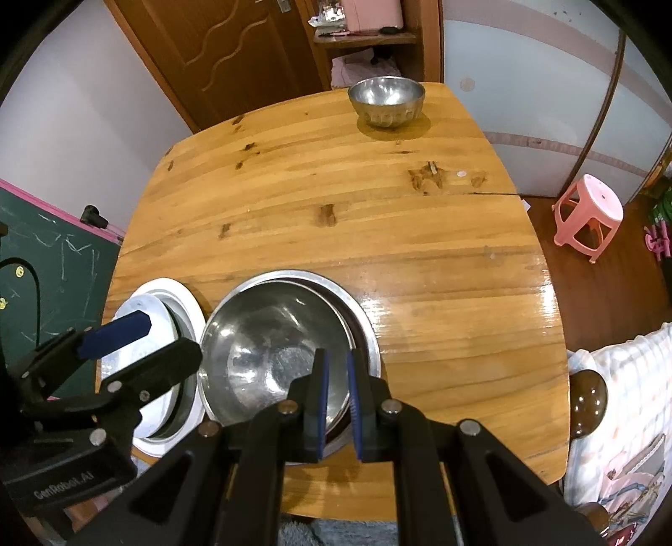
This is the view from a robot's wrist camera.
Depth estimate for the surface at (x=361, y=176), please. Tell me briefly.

That's 29.4 centimetres.

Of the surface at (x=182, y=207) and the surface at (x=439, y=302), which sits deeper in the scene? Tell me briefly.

The surface at (x=182, y=207) lies farther out.

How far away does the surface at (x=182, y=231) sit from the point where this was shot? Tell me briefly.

Its depth is about 33.2 centimetres.

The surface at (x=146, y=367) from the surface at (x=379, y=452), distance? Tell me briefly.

About 9.6 centimetres.

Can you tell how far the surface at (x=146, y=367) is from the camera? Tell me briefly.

Approximately 8.3 centimetres.

